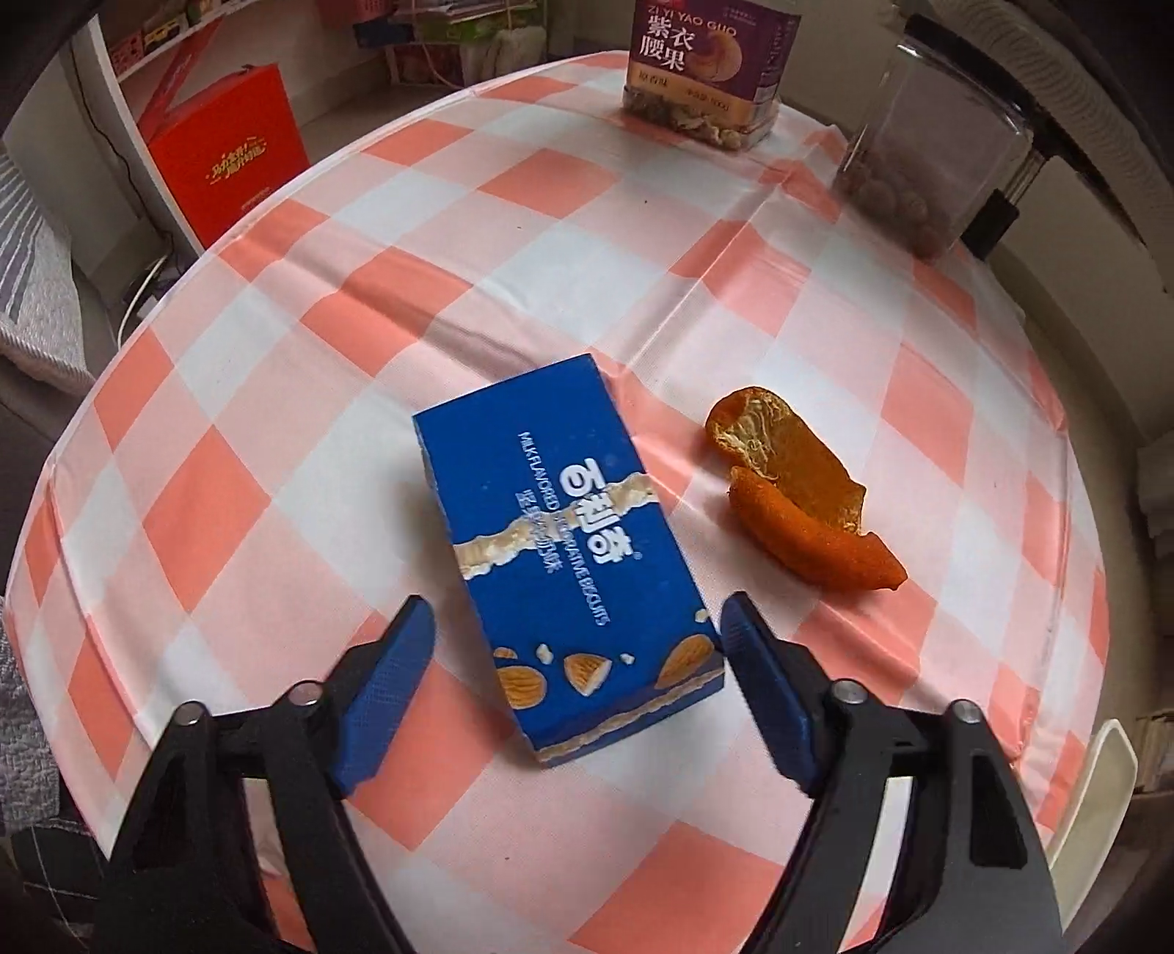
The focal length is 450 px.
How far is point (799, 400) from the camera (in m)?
0.156
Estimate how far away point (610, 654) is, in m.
0.099
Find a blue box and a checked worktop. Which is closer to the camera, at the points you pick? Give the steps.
Blue box: at (565, 557), depth ≈ 10.7 cm
Checked worktop: at (366, 309), depth ≈ 16.1 cm
Depths: 10.7 < 16.1
Closer to the camera: blue box
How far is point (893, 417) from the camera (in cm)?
15.7
